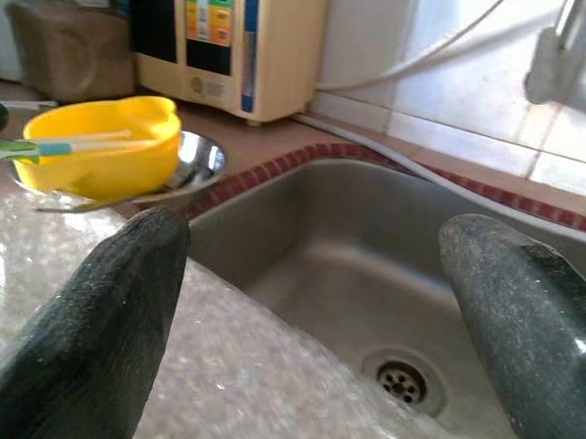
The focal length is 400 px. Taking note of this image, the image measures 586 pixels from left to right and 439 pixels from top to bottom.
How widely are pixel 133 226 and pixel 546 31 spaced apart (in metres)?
0.429

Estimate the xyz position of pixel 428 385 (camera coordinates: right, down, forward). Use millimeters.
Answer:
(138, 169, 401)

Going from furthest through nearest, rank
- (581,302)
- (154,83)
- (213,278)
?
(154,83)
(213,278)
(581,302)

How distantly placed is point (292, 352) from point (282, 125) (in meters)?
0.405

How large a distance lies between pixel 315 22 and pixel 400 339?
1.322ft

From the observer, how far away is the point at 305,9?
46.1cm

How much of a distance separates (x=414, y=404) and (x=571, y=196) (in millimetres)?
294

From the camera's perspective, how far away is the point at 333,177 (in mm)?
491

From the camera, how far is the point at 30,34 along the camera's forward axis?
460 millimetres

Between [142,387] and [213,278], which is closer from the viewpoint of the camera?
[142,387]

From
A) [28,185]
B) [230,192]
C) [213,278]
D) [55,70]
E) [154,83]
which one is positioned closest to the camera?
[213,278]

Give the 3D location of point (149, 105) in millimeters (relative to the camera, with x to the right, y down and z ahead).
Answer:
(-127, -101, 347)

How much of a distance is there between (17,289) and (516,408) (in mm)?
209

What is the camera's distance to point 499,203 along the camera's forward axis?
1.401ft

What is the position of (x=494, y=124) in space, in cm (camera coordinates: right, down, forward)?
(24.7, -11.7, 47.5)

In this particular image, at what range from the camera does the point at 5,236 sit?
0.716 feet

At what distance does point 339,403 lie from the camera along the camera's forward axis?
0.509ft

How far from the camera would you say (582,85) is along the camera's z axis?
413mm

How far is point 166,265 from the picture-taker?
82mm

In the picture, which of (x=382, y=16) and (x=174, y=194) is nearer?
(x=174, y=194)

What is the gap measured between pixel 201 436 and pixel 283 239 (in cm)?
34.5

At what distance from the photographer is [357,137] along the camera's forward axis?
501mm

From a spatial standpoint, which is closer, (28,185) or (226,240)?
(28,185)
